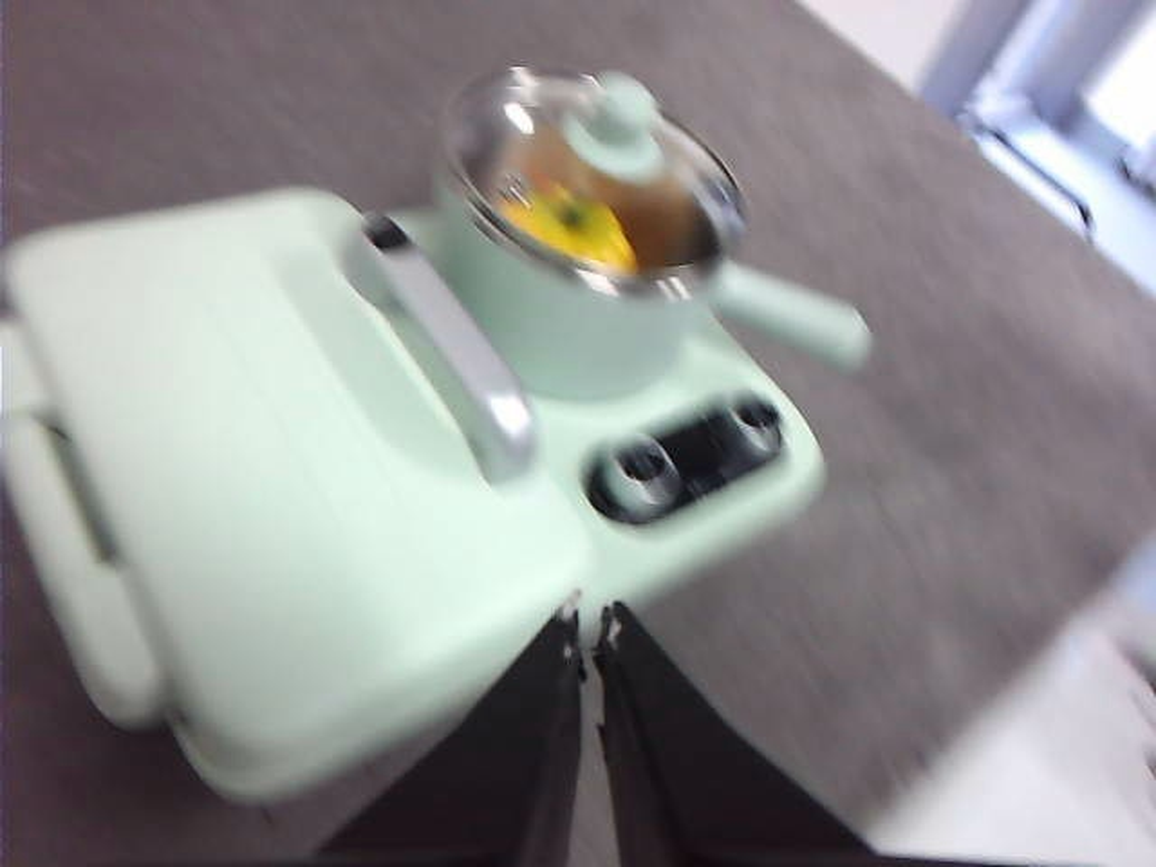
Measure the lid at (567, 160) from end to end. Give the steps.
True size ≈ 15.6 cm
Edge pixels: (452, 103), (732, 243)
Size in the image = √((732 − 452)² + (243 − 103)²) = 313 px
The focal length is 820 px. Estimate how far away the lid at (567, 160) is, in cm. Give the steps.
Depth = focal length × true size / size in the image = 820 × 15.6 / 313 = 40.9 cm
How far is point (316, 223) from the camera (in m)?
0.420
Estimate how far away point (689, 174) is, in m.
0.441
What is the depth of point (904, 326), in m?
0.660
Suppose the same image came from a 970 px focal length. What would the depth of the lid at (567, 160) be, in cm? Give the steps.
Depth = focal length × true size / size in the image = 970 × 15.6 / 313 = 48.3 cm
